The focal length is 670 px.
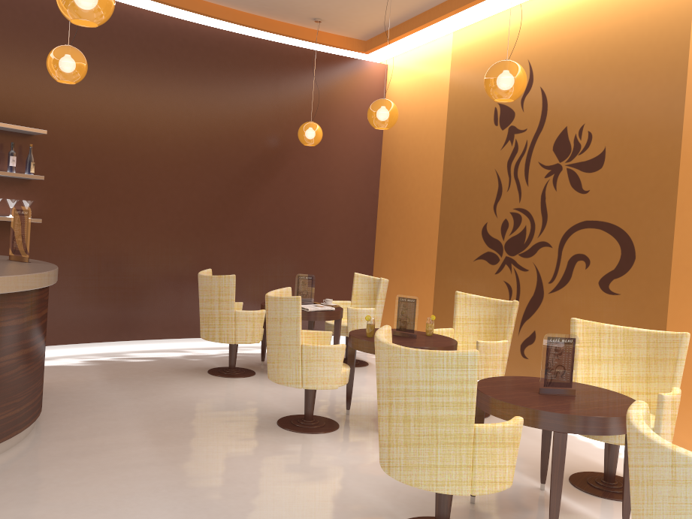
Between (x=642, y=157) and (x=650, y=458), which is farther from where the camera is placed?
(x=642, y=157)

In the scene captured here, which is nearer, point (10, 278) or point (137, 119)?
point (10, 278)

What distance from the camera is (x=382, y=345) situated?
3175mm

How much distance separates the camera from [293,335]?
4748 millimetres

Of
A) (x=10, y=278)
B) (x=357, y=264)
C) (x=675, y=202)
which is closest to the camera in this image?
(x=10, y=278)

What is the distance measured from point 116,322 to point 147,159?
1854mm

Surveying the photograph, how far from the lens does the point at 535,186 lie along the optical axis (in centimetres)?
630

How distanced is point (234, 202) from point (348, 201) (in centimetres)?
159

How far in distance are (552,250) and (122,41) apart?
4.99 metres

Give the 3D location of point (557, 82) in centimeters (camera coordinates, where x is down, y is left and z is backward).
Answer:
(-162, -193, -610)

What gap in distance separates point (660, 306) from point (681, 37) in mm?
2005

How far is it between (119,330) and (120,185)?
1.61 m

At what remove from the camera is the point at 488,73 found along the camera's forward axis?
4677mm

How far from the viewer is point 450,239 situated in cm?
751

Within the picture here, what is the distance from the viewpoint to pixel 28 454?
13.3ft

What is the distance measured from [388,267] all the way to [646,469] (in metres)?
6.89

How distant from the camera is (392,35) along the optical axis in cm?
801

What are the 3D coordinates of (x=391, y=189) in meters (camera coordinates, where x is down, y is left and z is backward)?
(-0.92, -0.60, -8.76)

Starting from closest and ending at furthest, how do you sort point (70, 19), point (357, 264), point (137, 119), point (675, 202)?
1. point (70, 19)
2. point (675, 202)
3. point (137, 119)
4. point (357, 264)

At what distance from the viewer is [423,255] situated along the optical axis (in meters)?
8.00

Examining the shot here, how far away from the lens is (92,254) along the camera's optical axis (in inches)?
281

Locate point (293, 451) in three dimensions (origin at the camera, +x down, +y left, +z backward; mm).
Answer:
(1286, 353, -4490)

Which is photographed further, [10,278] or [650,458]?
[10,278]
